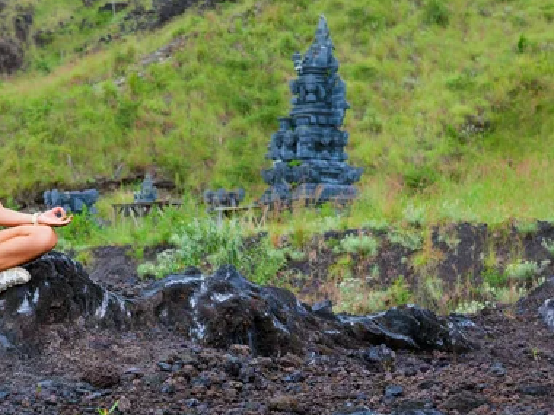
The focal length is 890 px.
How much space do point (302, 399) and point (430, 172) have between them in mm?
15559

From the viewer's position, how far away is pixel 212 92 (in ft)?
77.9

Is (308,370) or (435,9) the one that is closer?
(308,370)

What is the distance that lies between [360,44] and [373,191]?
10.3 meters

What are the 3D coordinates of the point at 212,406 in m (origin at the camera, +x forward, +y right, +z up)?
(4.06, -0.30, -0.92)

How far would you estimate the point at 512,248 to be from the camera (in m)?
9.79

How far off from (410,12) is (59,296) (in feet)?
74.5

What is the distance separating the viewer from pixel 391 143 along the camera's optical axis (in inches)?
828

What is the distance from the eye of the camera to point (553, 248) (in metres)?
9.41

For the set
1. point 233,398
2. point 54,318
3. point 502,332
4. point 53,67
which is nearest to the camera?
point 233,398

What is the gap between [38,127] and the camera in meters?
22.7

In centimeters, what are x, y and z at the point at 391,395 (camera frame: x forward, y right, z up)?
(421, 54, -89)

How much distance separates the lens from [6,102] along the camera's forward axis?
80.0 ft

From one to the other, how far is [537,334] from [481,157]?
45.4ft

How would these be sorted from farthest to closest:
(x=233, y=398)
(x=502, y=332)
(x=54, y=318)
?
(x=502, y=332)
(x=54, y=318)
(x=233, y=398)

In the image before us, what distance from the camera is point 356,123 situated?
2226 centimetres

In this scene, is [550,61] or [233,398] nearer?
[233,398]

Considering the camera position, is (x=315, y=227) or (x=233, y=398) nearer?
(x=233, y=398)

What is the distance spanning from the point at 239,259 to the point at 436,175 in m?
10.1

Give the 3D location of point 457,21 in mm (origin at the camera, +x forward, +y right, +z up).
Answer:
(25981, 5131, 5323)

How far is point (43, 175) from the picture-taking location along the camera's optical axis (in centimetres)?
2128

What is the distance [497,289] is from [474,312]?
1158 millimetres

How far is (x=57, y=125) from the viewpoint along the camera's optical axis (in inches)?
891
